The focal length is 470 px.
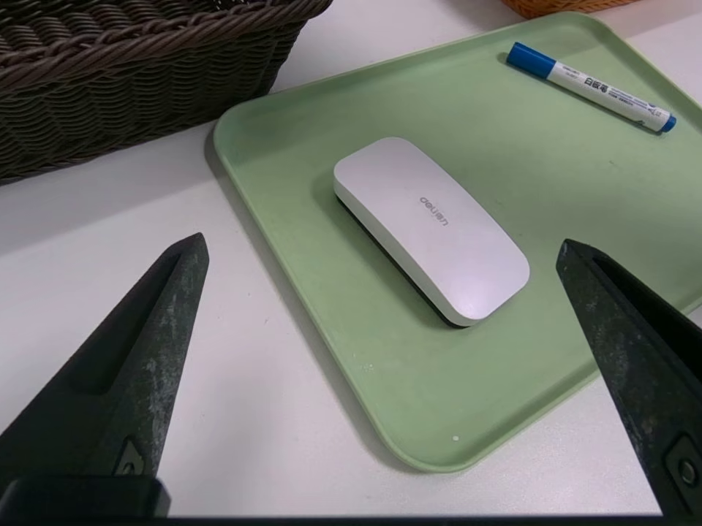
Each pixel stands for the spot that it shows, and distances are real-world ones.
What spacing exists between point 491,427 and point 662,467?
0.577 feet

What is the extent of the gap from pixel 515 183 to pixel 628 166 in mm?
101

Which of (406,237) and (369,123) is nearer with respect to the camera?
(406,237)

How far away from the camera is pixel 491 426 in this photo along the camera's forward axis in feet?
0.824

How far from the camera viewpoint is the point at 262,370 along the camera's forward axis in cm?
25.1

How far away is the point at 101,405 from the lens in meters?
0.071

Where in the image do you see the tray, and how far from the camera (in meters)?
(608,218), 0.334 meters

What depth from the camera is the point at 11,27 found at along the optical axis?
33.1 cm

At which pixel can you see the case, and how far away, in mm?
[431, 226], 271 mm

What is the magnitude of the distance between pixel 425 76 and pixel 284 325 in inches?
9.52

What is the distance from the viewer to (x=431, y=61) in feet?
1.283

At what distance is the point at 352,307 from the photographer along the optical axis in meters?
0.274

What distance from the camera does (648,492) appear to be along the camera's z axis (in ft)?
0.808

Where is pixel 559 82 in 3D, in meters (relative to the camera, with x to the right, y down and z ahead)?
(0.173, -0.150, 0.393)

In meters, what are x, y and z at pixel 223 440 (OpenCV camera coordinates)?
(-0.063, 0.088, 0.231)

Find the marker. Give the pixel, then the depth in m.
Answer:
(590, 86), 0.384 m

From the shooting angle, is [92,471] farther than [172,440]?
No

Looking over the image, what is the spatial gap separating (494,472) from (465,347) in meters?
0.067

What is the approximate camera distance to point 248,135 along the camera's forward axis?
0.327 meters

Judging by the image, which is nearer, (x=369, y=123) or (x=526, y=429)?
(x=526, y=429)
